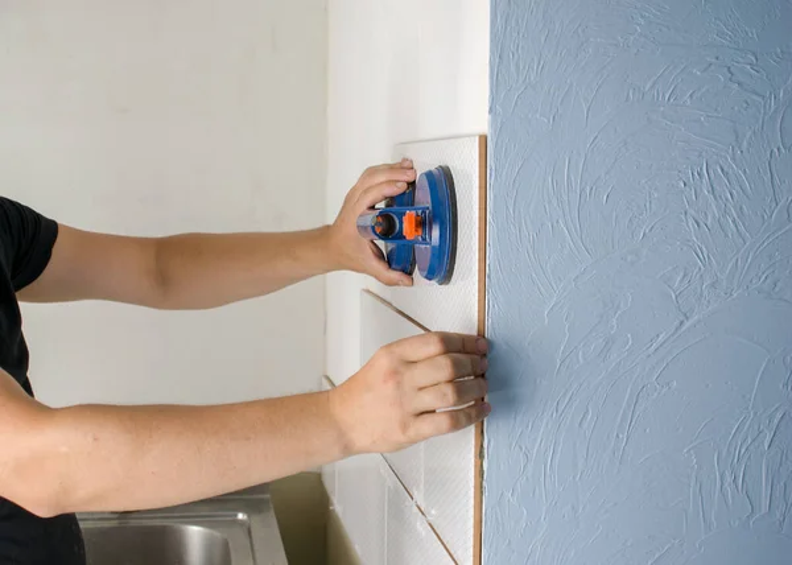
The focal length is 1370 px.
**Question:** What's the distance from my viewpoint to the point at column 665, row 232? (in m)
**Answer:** 1.35 metres

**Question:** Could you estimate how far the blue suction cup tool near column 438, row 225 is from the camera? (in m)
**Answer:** 1.38 metres

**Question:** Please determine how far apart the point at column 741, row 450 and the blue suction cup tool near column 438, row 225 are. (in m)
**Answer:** 0.38 metres

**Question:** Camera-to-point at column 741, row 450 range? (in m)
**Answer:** 1.39 metres

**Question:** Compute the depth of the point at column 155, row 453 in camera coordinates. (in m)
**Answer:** 1.27 metres

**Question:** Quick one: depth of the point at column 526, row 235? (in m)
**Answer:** 1.33 metres

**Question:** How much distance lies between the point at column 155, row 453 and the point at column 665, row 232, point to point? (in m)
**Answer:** 0.54 metres

